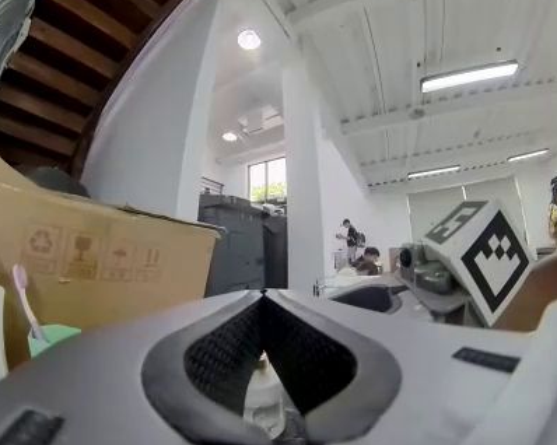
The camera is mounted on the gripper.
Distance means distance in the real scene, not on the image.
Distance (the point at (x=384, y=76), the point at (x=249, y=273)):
2.61 m
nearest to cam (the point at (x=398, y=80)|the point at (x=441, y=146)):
the point at (x=398, y=80)
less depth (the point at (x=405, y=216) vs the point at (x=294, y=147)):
the point at (x=294, y=147)
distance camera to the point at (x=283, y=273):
1.56 m
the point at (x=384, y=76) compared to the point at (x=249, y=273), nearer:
the point at (x=249, y=273)
